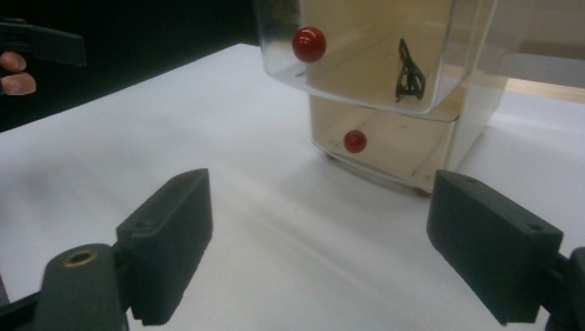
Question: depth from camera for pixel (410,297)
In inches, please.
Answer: 7.4 in

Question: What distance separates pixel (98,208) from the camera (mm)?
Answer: 281 mm

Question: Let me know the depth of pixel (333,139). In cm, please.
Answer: 26.1 cm

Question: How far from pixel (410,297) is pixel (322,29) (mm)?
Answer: 167 mm

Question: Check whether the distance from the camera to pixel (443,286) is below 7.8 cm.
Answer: nope

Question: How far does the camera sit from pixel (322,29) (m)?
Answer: 0.150 m

